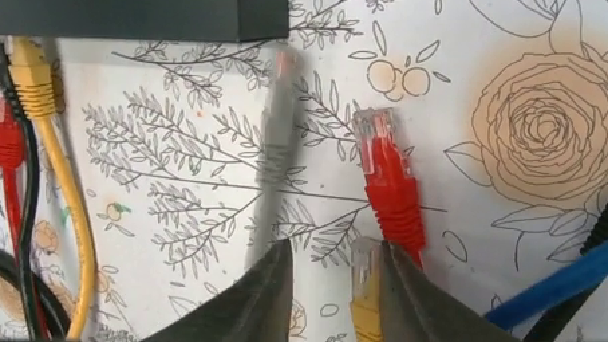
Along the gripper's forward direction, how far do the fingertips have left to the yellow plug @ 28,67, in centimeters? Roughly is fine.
8 cm.
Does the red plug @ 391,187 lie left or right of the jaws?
Right.
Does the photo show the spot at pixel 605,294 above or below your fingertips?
Below.
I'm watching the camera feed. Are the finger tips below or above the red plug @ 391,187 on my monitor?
Below.
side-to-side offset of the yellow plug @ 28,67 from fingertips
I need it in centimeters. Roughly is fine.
Left by 12 cm.
